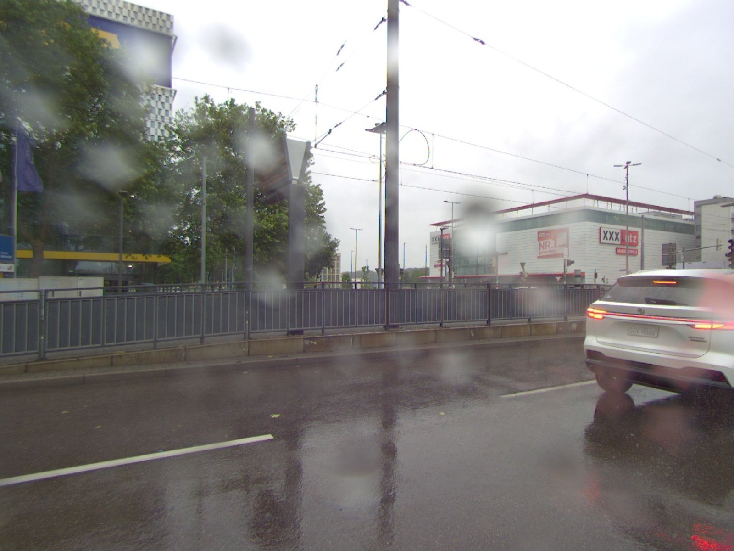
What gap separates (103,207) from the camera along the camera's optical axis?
36.3m

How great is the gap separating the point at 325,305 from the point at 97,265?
5061 centimetres

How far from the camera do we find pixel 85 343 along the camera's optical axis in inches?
265

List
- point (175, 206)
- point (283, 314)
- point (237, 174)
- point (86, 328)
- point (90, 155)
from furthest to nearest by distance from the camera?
point (237, 174) → point (175, 206) → point (90, 155) → point (283, 314) → point (86, 328)

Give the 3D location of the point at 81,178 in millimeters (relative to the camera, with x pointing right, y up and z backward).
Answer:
(-19626, 6413, -31815)

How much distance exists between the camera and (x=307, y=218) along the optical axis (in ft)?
132

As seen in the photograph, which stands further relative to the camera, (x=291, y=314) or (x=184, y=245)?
(x=184, y=245)

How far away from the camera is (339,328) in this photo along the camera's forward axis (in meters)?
8.77

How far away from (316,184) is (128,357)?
35051mm

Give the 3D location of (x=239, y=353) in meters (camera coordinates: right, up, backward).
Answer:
(-2.09, -1.23, -7.47)

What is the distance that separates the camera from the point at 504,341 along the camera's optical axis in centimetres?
1005

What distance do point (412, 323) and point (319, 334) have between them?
2.40 metres

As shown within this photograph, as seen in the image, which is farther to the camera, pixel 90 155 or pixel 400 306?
pixel 90 155

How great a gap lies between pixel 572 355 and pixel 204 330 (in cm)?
556

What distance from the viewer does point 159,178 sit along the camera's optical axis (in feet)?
125

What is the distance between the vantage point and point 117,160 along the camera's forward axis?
31.1 metres

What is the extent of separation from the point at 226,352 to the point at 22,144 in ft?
97.1

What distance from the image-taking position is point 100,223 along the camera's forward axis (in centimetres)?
3654

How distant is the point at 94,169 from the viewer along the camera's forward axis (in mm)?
29785

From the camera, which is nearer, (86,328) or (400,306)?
(86,328)

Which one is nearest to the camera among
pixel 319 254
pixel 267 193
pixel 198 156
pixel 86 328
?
pixel 86 328

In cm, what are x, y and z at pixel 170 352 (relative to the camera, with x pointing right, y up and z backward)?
(-305, -116, -713)

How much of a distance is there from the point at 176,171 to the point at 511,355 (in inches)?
1355
